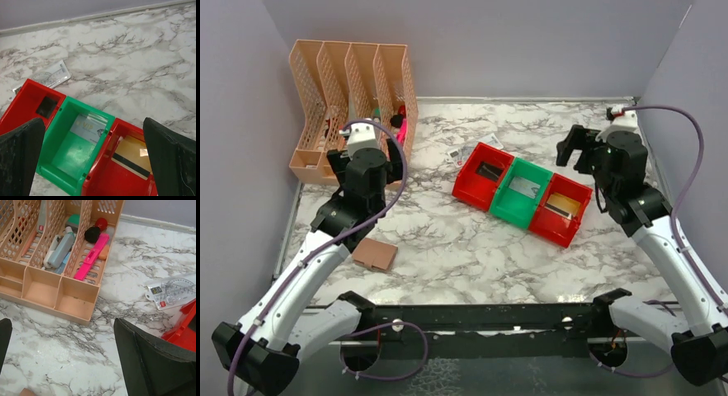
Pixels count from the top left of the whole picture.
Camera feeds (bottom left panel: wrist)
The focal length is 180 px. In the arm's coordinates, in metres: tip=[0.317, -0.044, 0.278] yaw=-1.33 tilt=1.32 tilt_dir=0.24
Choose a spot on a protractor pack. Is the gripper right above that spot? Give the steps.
Protractor pack: pixel (179, 291)
Spot straight below the gripper: (65, 360)
Error right in the image ≈ 0.292 m
Error up in the image ≈ 0.168 m
Image right, in the arm's axes = (cos(yaw), sin(yaw)) = (cos(-1.33), sin(-1.33)) = (0.238, -0.971)
Image up, in the arm's axes = (-sin(yaw), cos(yaw)) = (0.971, 0.238)
Move = error right · image right + error up · image up = 0.292 · (0.238, -0.971) + 0.168 · (0.971, 0.238) = (0.233, -0.244) m
New position = tip + move = (0.317, -0.044) + (0.233, -0.244) = (0.550, -0.288) m
Length of the move = √(0.233² + (-0.244)²) = 0.337 m
Lined up (within 0.02 m)? 0.337 ≥ 0.02, so no
